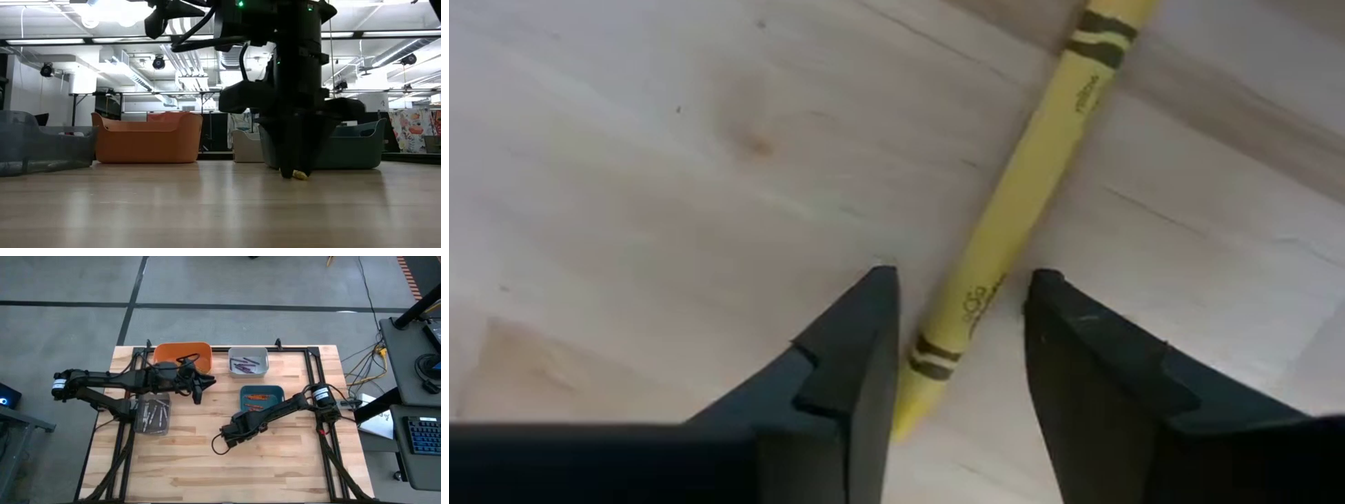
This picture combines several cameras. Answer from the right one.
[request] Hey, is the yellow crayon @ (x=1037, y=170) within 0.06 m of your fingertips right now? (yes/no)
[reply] Yes
